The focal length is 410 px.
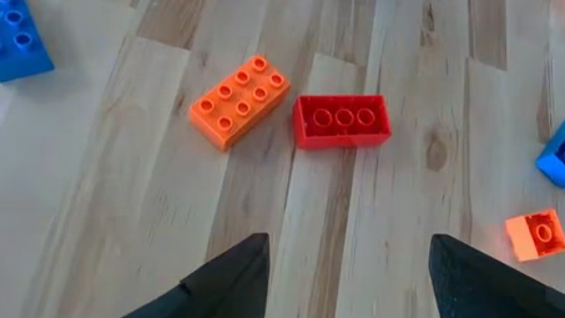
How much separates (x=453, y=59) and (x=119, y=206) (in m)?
0.289

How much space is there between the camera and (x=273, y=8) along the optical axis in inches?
12.87

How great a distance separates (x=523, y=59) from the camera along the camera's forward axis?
1.191 feet

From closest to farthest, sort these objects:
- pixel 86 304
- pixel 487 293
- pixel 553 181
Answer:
pixel 487 293 → pixel 86 304 → pixel 553 181

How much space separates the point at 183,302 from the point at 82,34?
0.890ft

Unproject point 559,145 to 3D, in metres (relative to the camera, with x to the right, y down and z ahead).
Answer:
(0.225, -0.012, 0.308)

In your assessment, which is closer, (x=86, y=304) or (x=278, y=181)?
(x=86, y=304)

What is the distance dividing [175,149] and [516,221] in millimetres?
251

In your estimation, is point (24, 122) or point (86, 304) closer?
point (86, 304)

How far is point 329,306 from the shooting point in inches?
10.18

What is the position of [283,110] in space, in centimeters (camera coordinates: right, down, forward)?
(0.2, -3.5, 29.7)

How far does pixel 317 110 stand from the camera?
0.276m

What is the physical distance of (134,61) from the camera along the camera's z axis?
0.289m

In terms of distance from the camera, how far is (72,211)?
0.821 ft

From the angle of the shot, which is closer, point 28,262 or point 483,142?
point 28,262

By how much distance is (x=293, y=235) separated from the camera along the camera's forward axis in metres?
0.269

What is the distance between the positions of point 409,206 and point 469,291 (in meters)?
0.218

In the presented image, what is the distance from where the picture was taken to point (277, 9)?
1.073 ft

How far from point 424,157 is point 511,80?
12.8 cm

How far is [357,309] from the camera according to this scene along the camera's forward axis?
261 millimetres

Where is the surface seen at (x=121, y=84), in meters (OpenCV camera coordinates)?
(-0.106, -0.049, 0.282)

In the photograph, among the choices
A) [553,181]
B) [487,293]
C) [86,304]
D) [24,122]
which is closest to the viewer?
[487,293]

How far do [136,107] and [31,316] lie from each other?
137 mm
